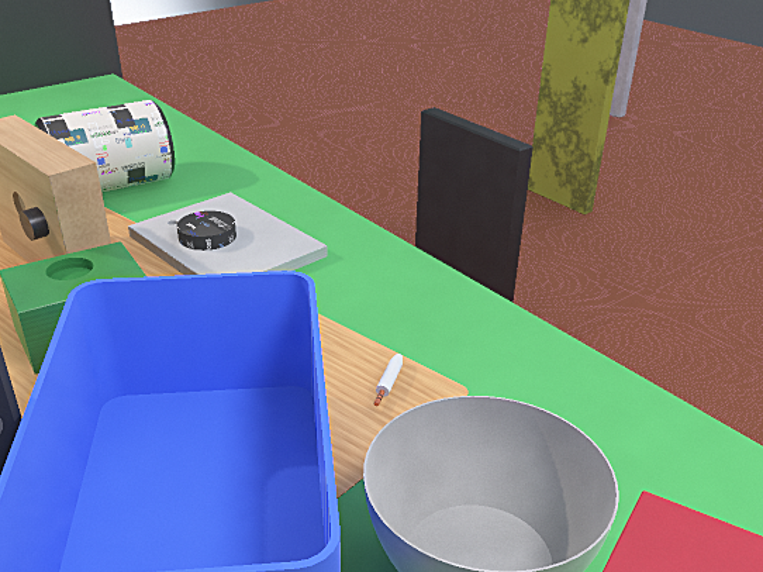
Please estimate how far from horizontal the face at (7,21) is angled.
90 degrees
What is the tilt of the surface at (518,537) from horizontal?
0 degrees
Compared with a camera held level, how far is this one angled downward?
30 degrees
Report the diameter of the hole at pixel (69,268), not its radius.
1.2 inches
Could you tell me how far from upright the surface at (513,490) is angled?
28 degrees
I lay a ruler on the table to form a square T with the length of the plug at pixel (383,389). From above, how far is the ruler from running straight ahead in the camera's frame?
74 degrees
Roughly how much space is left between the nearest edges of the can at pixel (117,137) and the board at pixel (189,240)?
2.4 inches
